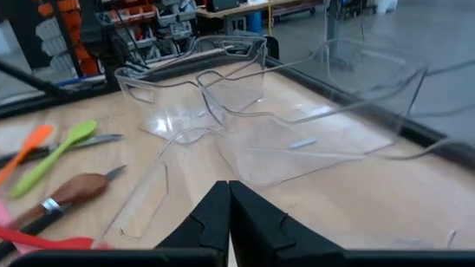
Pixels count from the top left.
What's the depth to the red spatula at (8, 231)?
297 mm.
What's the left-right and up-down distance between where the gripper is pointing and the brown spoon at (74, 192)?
Left by 166 mm / down by 124 mm.
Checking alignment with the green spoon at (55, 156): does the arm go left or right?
Left.
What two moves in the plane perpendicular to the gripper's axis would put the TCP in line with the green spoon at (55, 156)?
Left by 245 mm / down by 122 mm.
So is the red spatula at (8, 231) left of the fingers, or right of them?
Left.
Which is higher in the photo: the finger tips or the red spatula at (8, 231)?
The finger tips.
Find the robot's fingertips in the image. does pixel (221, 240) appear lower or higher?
Lower.
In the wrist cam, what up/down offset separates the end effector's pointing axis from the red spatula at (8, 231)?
Down by 136 mm.
